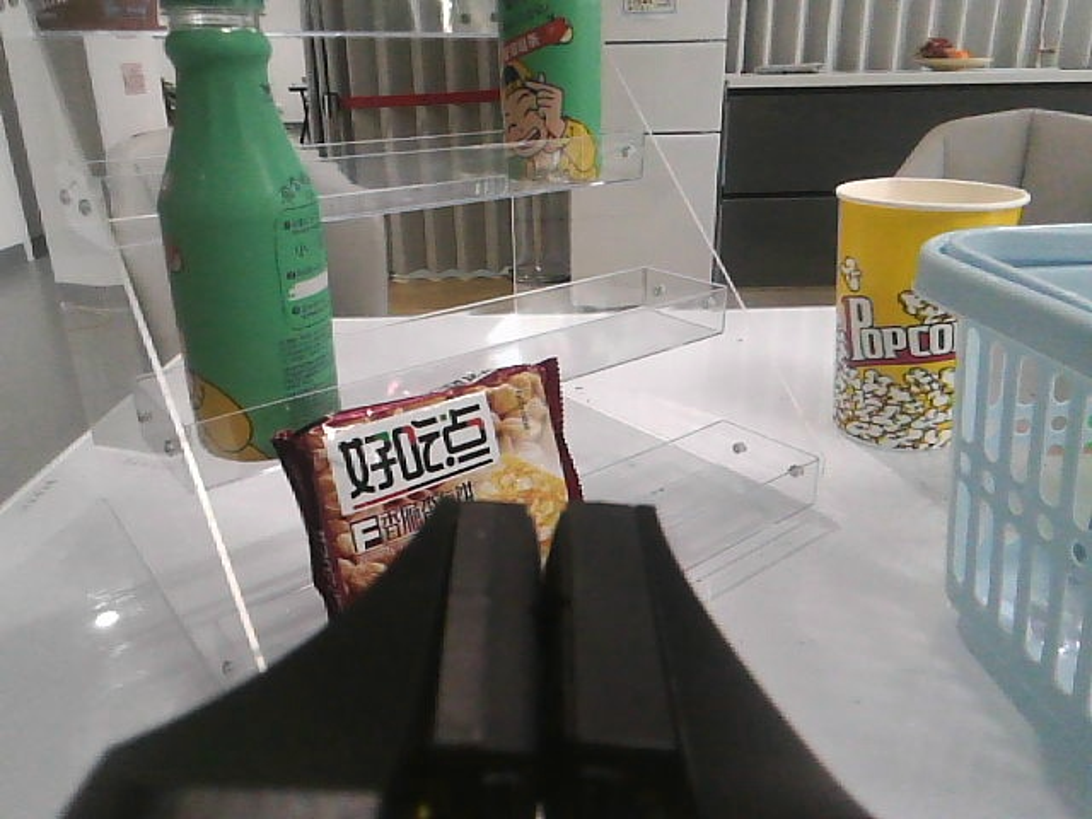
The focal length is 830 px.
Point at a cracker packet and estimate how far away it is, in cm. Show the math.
Position in the image: (441, 487)
Endpoints: (303, 522), (568, 447)
Span in pixels = sqrt((568 - 303)**2 + (522 - 447)**2) = 275 px
Physical span ~ 13.3 cm
Depth = focal length * physical span / span in pixels = 830 * 13.3 / 275 = 40.1 cm
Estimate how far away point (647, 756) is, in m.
0.067
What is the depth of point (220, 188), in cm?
33.8
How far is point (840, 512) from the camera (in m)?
0.523
